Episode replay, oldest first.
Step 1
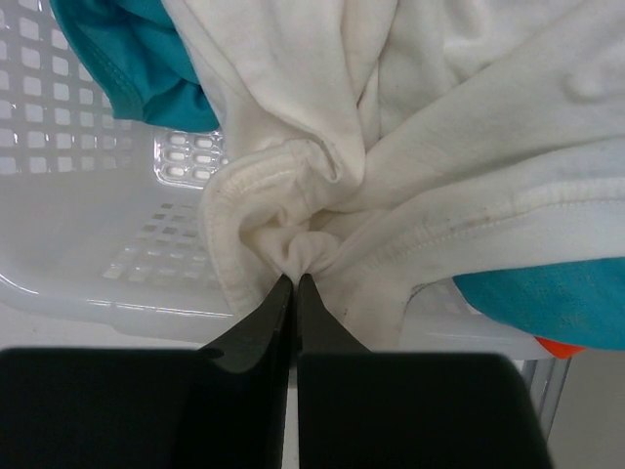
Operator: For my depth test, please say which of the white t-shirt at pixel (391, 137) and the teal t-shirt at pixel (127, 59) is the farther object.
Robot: teal t-shirt
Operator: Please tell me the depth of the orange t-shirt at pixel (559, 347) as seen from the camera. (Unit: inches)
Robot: 6.0
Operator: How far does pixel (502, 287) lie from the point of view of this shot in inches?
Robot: 5.6
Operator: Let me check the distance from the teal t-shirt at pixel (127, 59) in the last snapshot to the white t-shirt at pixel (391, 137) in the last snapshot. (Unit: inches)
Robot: 5.0
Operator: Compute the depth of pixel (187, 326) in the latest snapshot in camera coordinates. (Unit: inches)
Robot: 5.8
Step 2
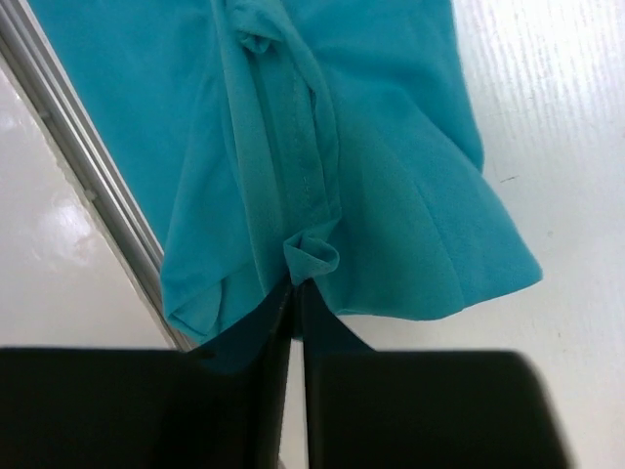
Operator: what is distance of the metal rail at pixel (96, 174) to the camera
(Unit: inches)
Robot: 9.9
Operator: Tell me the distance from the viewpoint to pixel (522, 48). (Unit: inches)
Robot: 6.7
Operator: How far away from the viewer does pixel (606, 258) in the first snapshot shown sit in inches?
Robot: 5.0
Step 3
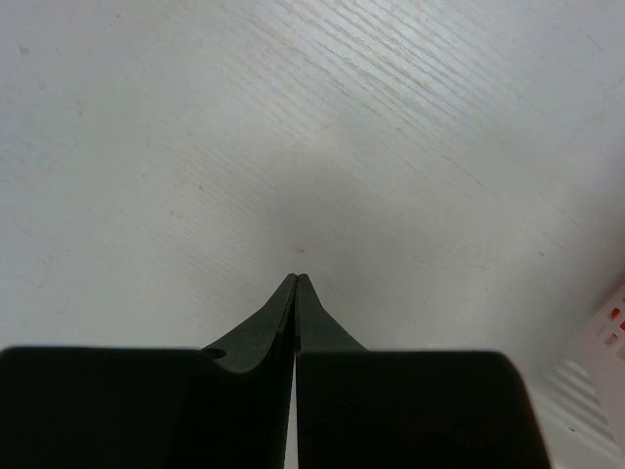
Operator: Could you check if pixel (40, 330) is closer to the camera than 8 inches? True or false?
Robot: False.
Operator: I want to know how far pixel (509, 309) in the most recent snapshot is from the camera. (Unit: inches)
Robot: 8.6
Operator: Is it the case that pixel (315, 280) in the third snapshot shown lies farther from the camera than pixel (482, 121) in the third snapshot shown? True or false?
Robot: True.
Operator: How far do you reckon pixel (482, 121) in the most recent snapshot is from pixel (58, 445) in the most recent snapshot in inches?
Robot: 8.2
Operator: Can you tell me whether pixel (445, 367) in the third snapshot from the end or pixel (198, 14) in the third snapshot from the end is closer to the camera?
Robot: pixel (445, 367) in the third snapshot from the end
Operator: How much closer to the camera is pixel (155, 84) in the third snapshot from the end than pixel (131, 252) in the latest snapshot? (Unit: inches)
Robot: 1.6
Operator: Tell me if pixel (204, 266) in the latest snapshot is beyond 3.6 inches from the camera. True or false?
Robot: True.
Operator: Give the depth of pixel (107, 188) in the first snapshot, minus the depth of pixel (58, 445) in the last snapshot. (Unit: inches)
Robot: 6.6
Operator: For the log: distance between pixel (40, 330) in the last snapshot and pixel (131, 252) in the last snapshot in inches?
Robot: 3.6
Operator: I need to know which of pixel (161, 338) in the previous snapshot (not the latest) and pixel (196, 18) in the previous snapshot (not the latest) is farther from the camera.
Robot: pixel (161, 338) in the previous snapshot (not the latest)
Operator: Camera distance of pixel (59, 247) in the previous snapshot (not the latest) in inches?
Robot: 11.1
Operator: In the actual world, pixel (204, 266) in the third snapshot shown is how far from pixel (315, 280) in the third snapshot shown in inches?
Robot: 2.6
